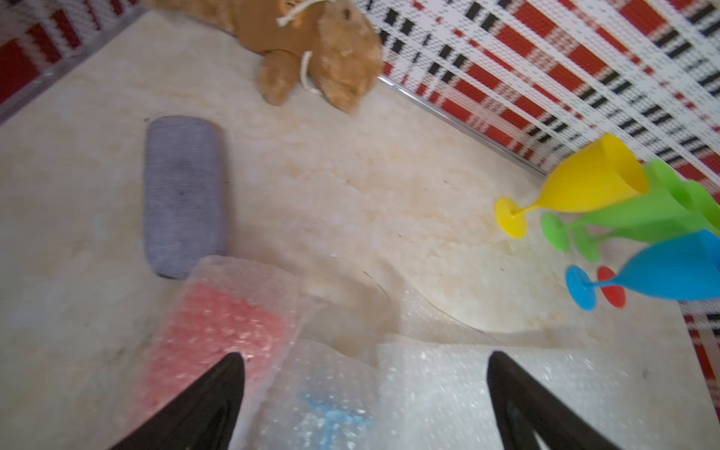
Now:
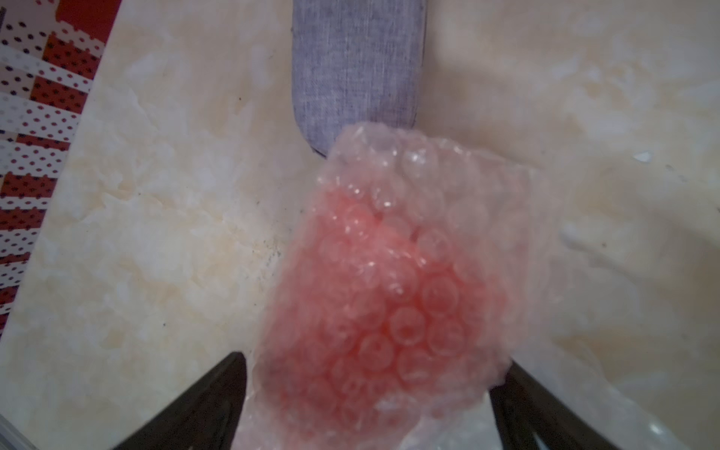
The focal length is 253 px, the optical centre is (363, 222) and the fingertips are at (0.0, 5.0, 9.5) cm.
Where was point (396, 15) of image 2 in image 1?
[208, 206]
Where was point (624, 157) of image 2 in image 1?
[327, 256]
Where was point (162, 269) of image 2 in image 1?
out of view
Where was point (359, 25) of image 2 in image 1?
[189, 211]
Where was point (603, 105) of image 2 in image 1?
[313, 236]
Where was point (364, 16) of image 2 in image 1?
[191, 207]
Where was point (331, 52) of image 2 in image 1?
[173, 224]
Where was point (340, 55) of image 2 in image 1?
[179, 225]
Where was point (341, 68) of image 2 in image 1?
[180, 230]
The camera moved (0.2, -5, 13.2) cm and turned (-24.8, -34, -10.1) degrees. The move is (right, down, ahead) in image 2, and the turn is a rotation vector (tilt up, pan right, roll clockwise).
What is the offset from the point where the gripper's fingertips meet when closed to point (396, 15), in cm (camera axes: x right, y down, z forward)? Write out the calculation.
Same point in image 1: (208, 206)
Lens distortion: small, but non-square pixels can throw off triangulation
Estimated depth ≈ 10.8 cm
Right of the camera ≈ 1.4 cm
Down from the camera ≈ -8.3 cm
From the fingertips = (right, down, depth) - fingertips = (1.4, -8.3, 10.8) - (0.0, 5.0, 9.5) = (1.4, -13.3, 1.3) cm
Between the fingers? no
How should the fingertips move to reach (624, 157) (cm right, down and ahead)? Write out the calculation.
Same point in image 1: (327, 256)
Lens distortion: small
Corrected for the turn = (327, 256) rotated by (24.8, 34, 10.1) degrees = (494, 146)
Disparity in x = 494 - 624 = -130 px
Pixels from centre = 494 - 363 = 131 px
Depth = (focal length * move right - pixels from centre * move ahead) / disparity = (253 * 0.2 - 131 * 13.2) / (-130) = (50.6 - 1729.2) / (-130) = -1678.6 / (-130) = 12.9 cm
Right of the camera ≈ 13.4 cm
Down from the camera ≈ -3.1 cm
From the fingertips = (right, down, depth) - fingertips = (13.4, -3.1, 12.9) - (0.0, 5.0, 9.5) = (13.4, -8.1, 3.4) cm
Between the fingers? no
